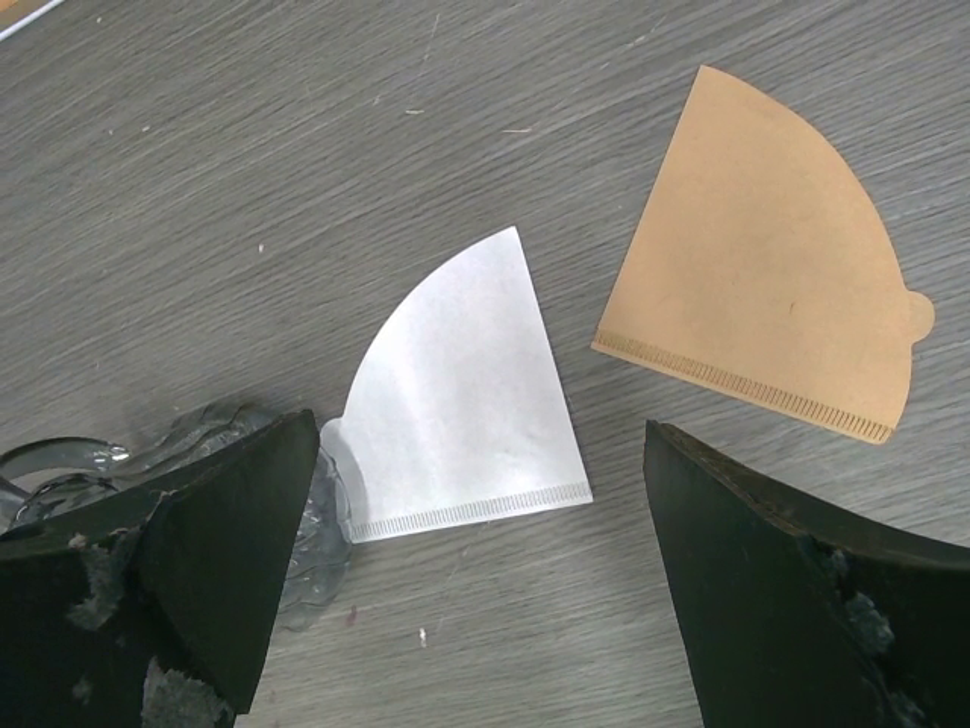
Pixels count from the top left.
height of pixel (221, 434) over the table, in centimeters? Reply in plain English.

Measured up from the table, pixel (221, 434) is at 3.1 centimeters.

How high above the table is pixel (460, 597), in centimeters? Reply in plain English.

Pixel (460, 597) is 0.0 centimeters above the table.

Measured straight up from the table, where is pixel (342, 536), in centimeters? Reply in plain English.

Pixel (342, 536) is 2.0 centimeters above the table.

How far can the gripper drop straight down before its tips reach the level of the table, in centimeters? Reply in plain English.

The fingertips are 10.2 centimeters off the table.

